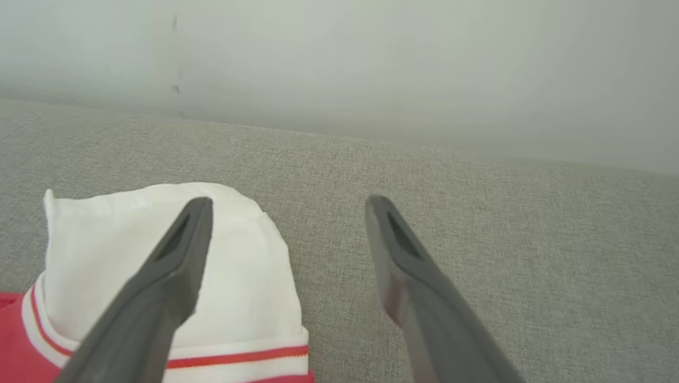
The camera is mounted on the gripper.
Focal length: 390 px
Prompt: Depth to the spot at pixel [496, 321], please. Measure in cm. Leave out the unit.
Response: 21.0

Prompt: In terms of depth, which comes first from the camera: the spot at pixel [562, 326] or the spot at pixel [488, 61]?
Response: spot at pixel [562, 326]

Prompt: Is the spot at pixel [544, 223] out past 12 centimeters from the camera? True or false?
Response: True.

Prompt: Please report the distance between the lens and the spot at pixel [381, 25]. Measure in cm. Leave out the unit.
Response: 35.1

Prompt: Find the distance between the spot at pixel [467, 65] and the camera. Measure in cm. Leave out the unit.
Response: 37.1

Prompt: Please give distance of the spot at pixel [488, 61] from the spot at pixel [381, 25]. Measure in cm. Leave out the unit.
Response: 10.4

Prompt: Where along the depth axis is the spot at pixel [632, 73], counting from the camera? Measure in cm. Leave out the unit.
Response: 35.2

